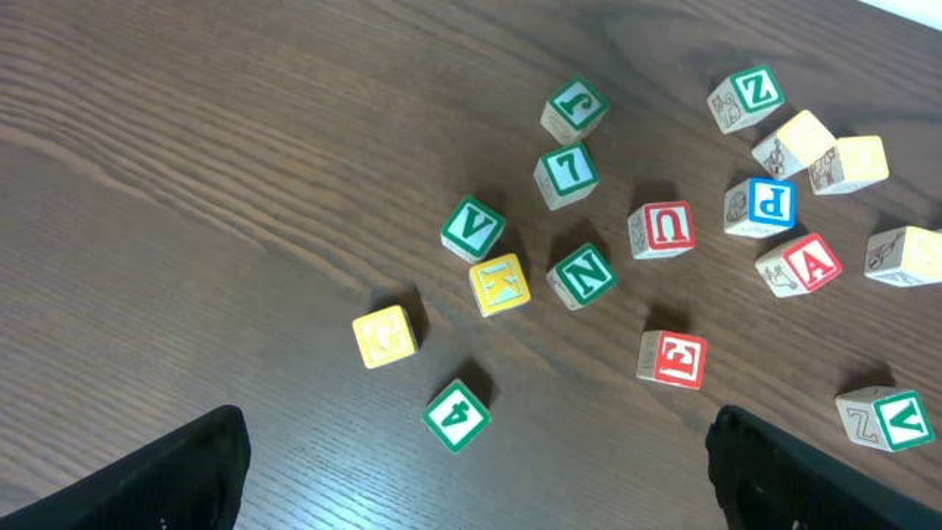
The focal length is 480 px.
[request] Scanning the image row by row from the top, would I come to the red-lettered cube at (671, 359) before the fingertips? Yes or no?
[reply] Yes
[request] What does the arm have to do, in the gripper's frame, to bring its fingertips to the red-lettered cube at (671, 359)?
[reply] 4.6 inches right, 4.0 inches down, 6.3 inches forward
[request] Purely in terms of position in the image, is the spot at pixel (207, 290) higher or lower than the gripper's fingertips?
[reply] Higher
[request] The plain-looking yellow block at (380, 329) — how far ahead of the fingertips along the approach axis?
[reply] 6.5 inches
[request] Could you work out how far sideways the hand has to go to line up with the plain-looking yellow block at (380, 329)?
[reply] 2.2 inches left
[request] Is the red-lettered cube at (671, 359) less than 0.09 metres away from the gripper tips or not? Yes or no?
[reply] No
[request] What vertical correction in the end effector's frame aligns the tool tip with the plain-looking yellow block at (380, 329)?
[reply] 3.4 inches down
